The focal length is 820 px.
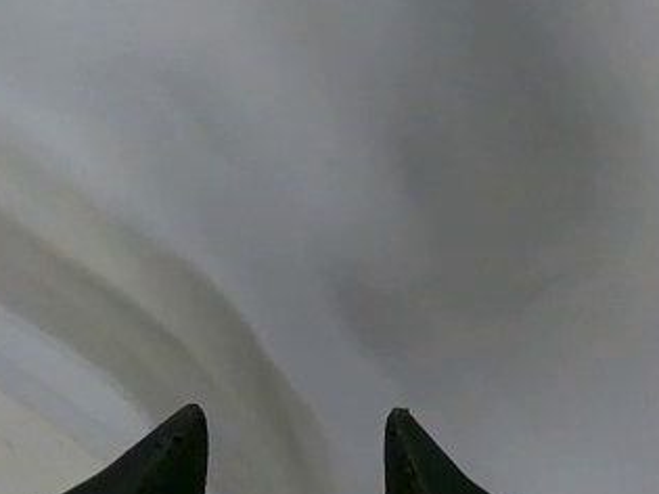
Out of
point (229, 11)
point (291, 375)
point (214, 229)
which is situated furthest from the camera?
point (291, 375)

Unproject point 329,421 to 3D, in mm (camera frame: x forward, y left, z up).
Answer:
(221, 0, -48)

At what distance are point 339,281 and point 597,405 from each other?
0.082m

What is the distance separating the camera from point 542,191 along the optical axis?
19.0 cm

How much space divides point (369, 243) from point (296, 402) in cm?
5.1

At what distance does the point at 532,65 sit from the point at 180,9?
73 millimetres

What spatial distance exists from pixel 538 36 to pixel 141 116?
0.084 metres

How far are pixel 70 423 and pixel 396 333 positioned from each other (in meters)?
0.091

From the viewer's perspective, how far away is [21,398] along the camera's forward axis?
0.213 meters

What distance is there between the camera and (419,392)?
0.712 ft

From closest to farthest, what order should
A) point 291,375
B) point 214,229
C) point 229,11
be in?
point 229,11 < point 214,229 < point 291,375

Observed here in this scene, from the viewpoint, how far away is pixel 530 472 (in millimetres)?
233

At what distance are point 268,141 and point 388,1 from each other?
0.125ft

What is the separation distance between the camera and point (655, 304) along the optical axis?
20.7cm

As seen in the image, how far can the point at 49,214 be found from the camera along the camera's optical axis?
7.38 inches

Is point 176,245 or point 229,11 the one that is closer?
point 229,11

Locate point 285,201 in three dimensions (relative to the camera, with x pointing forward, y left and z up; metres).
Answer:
(0.188, 0.010, 0.010)

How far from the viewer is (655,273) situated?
7.96 inches

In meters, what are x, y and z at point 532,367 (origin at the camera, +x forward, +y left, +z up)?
(0.215, -0.053, -0.032)

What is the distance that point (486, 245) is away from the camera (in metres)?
0.196

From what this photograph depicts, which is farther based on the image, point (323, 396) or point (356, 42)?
point (323, 396)

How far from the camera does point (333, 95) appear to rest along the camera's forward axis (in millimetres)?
176

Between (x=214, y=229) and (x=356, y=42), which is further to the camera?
(x=214, y=229)
